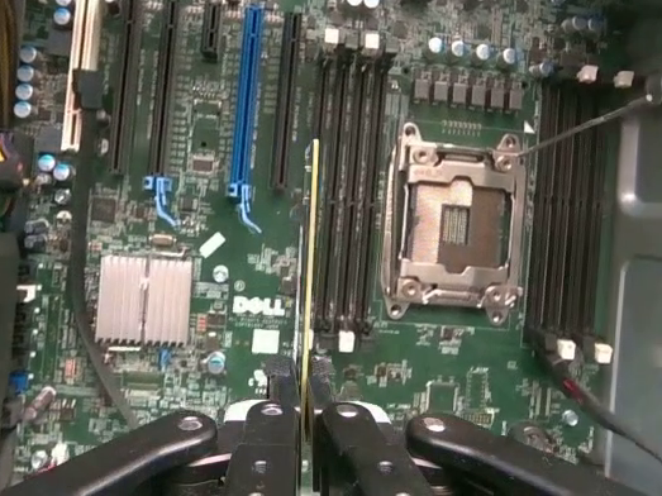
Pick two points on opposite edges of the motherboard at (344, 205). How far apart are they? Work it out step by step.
True size ≈ 26.7 cm
Edges: (27, 200), (535, 209)
Apparent size = sqrt((535 - 27)^2 + (209 - 200)^2) = 508 px
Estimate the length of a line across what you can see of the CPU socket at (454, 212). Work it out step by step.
True size ≈ 8.3 cm
Edges: (449, 305), (459, 147)
Apparent size = sqrt((459 - 449)^2 + (305 - 147)^2) = 158 px
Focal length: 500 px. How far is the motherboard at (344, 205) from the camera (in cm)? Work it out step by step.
Distance from the camera = focal length * true size / apparent size = 500 * 26.7 / 508 = 26.3 cm
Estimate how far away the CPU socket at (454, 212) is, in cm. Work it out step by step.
Distance from the camera = focal length * true size / apparent size = 500 * 8.3 / 158 = 26.3 cm
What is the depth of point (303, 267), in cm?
25.9
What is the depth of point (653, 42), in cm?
25.9
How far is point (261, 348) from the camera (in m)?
0.257
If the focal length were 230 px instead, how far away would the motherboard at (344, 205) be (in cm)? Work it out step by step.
Distance from the camera = focal length * true size / apparent size = 230 * 26.7 / 508 = 12.1 cm
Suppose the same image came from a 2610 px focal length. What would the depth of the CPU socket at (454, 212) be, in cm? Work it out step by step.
Distance from the camera = focal length * true size / apparent size = 2610 * 8.3 / 158 = 137.1 cm
